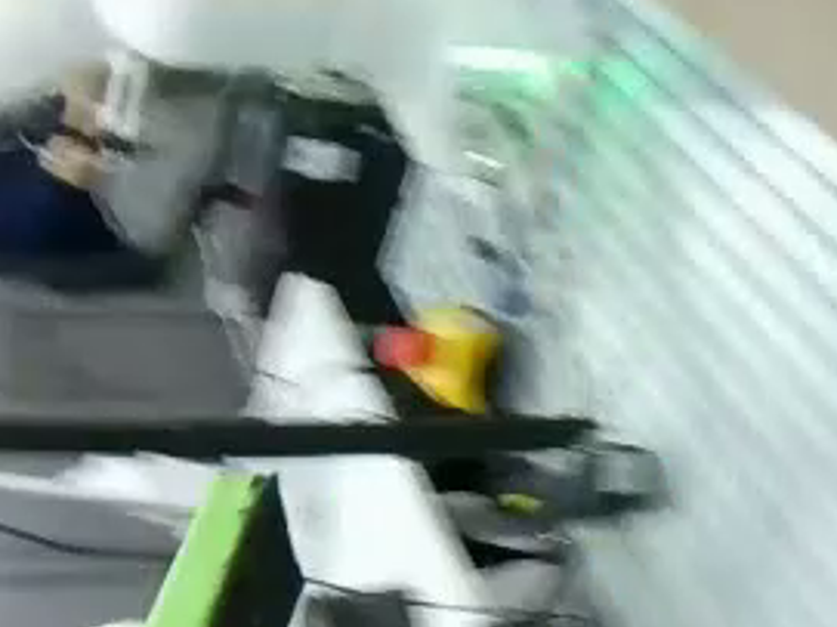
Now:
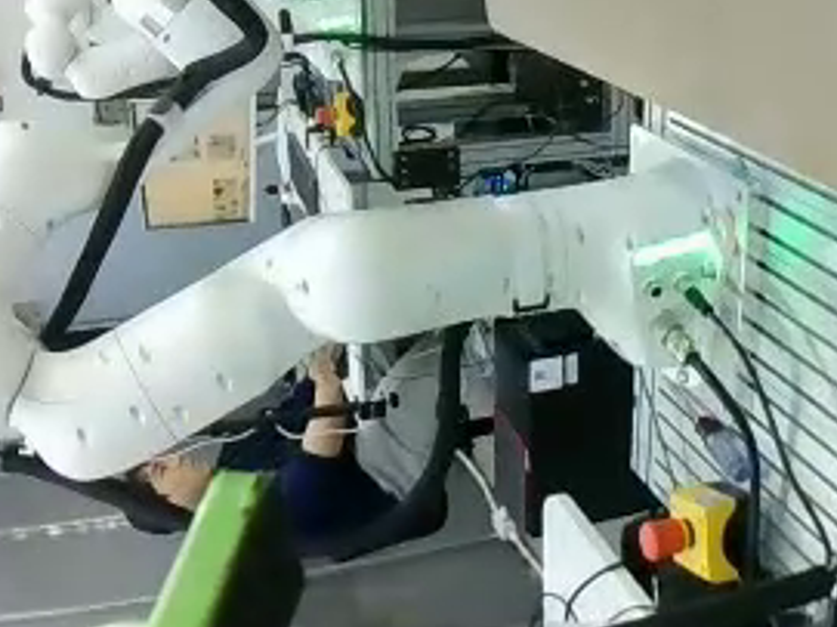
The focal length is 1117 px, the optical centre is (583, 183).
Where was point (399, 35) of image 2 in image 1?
out of view
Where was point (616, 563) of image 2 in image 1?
[362, 365]
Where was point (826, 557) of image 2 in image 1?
[576, 411]
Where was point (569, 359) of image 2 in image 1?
[330, 149]
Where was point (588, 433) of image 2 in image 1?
[332, 223]
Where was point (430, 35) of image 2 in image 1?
out of view
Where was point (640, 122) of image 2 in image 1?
out of view
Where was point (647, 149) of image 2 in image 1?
out of view
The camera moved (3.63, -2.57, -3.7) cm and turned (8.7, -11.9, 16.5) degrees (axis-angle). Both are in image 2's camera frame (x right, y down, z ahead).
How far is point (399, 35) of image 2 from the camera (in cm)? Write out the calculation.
Same point in image 1: out of view, so can't triangulate
Depth by eye ≈ 233.6 cm
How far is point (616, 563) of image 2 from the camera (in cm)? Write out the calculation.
Same point in image 1: (362, 365)
Lens distortion: too large to triangulate
Depth by eye ≈ 106.2 cm
